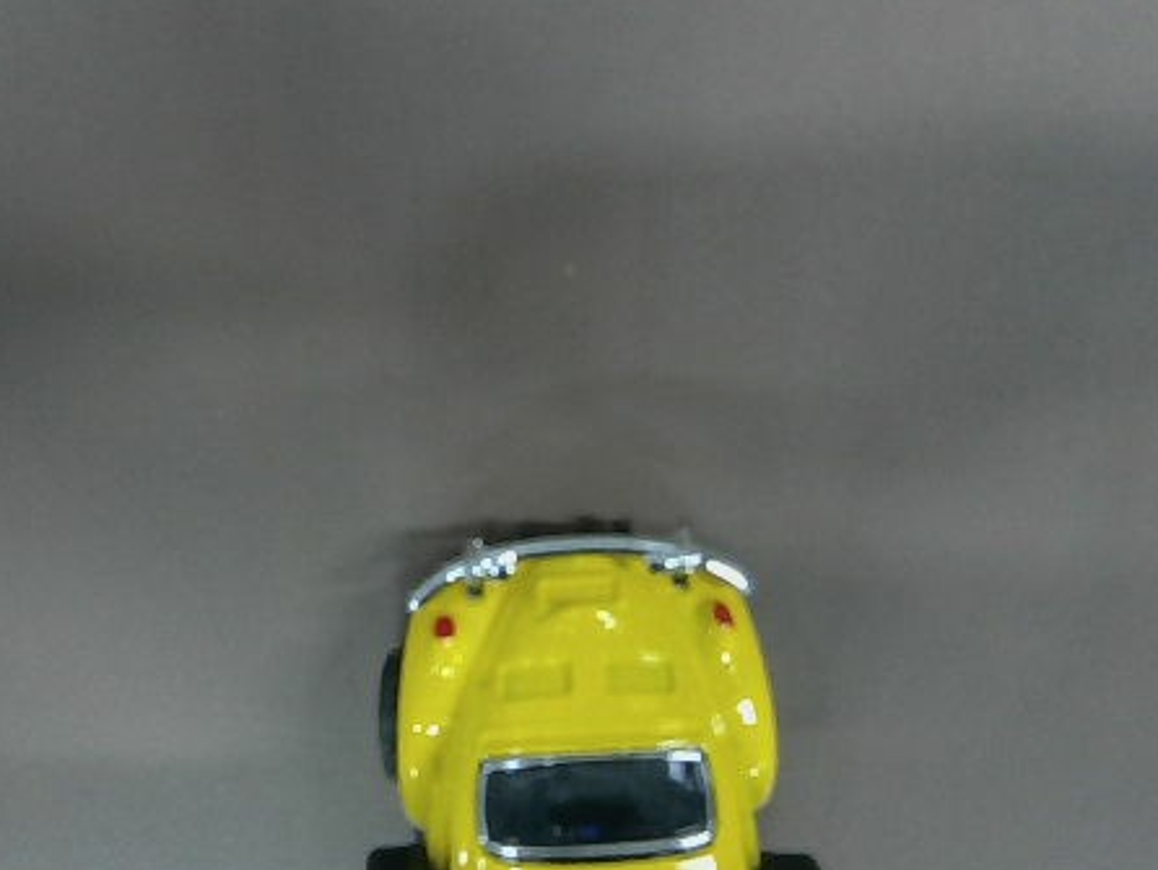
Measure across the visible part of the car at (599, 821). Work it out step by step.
Physical size ≈ 4.0 cm
Endpoints: (411, 821), (754, 821)
Size in pixels = 754 - 411 = 343 px
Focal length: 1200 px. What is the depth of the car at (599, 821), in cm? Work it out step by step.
Depth = focal length × physical size / size in pixels = 1200 × 4.0 / 343 = 14.0 cm
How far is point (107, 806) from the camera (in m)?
0.17
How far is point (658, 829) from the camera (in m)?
0.13
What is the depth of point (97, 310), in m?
0.14
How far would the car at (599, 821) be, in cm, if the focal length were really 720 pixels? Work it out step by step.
Depth = focal length × physical size / size in pixels = 720 × 4.0 / 343 = 8.4 cm
